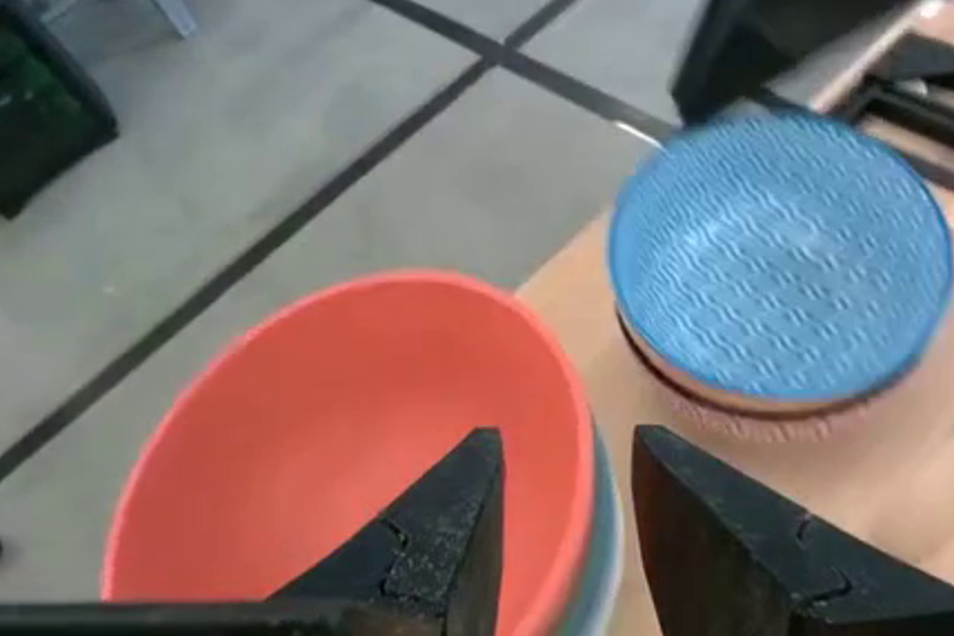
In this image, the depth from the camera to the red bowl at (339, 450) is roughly 27.2 centimetres.
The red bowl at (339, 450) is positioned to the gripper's left.
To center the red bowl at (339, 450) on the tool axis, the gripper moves 7.1 centimetres left and 7.9 centimetres down.
